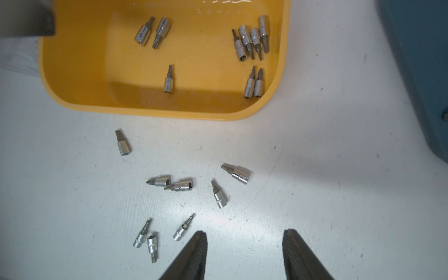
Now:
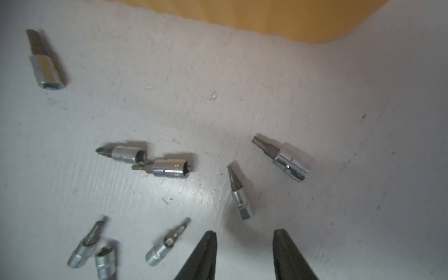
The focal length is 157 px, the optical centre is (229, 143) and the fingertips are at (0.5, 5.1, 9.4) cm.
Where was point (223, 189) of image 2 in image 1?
[210, 194]
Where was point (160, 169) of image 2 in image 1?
[178, 187]
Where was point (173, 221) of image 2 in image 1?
[186, 216]
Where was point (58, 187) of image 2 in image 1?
[126, 205]
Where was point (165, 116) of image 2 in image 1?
[178, 160]
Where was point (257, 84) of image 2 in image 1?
[221, 139]
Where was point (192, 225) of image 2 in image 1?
[196, 217]
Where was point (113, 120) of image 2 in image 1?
[154, 166]
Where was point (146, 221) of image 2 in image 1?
[172, 218]
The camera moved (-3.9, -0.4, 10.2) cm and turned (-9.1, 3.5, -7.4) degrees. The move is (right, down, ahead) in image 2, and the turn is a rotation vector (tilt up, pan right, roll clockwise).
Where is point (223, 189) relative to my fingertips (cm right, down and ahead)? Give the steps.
Same point in image 1: (210, 194)
Lens distortion: small
Corrected for the turn = (210, 194) rotated by (9.1, -3.5, 7.4) degrees = (196, 165)
Disparity in x = 196 - 223 = -27 px
Pixels from centre = 196 - 229 = -33 px
Depth = (focal length * move right - pixels from centre * move ahead) / disparity = (157 * (-3.9) - (-33) * 10.2) / (-27) = (-612.3 - (-336.6)) / (-27) = -275.7 / (-27) = 10.2 cm
Right of the camera ~ -0.4 cm
Down from the camera ~ 2.8 cm
Offset = (right, down, depth) - fingertips = (-0.4, 2.8, 10.2) - (0.5, 5.1, 9.4) = (-0.9, -2.3, 0.8) cm
If I closed now, would that point be between the fingertips? no
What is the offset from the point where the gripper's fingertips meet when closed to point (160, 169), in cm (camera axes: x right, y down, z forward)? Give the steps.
Same point in image 1: (178, 187)
Lens distortion: small, but non-square pixels can throw off triangulation
Estimated depth ~ 10.1 cm
Right of the camera ~ -4.5 cm
Down from the camera ~ 1.5 cm
Offset = (right, down, depth) - fingertips = (-4.5, 1.5, 10.1) - (0.5, 5.1, 9.4) = (-5.0, -3.6, 0.7) cm
If I closed now, would that point be between the fingertips? no
